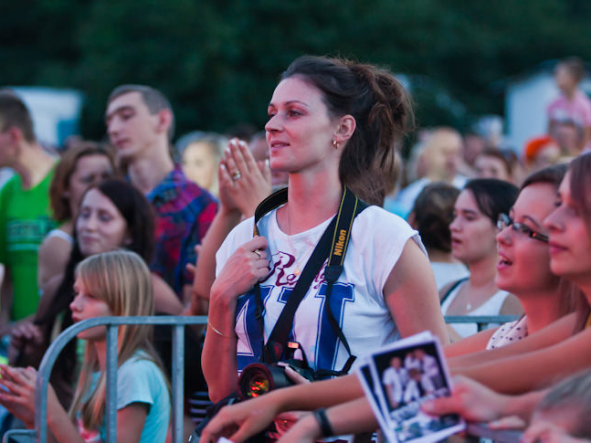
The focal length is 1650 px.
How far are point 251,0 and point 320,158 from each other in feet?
132

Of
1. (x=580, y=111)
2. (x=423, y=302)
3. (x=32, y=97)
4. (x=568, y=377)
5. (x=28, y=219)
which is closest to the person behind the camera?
(x=568, y=377)

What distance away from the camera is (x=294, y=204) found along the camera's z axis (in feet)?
19.3

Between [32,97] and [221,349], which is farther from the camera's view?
[32,97]

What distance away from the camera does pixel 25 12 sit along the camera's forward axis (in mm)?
57641

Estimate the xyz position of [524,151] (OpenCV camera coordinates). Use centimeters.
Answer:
(255, -78, 1834)

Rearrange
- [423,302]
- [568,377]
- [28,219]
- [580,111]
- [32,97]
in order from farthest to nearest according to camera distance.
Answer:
1. [32,97]
2. [580,111]
3. [28,219]
4. [423,302]
5. [568,377]

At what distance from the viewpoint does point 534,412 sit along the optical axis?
3660 millimetres

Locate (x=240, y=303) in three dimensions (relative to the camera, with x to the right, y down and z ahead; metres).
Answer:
(-0.19, 0.28, 5.71)

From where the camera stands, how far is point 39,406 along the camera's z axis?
626 cm

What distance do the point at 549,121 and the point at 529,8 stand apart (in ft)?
152

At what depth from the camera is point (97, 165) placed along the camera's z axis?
36.6ft

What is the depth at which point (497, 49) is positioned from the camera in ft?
197

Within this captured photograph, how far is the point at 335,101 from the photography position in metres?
5.92

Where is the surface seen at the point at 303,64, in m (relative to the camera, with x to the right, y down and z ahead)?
(0.03, -0.57, 6.00)

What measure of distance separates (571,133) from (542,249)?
1126 cm

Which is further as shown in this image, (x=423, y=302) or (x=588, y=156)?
(x=423, y=302)

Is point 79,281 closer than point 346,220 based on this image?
No

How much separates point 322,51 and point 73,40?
12.3 meters

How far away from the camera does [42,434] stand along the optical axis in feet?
20.4

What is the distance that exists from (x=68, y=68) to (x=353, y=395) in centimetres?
4782

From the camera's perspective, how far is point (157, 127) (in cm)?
1116

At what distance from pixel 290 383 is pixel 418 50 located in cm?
4512
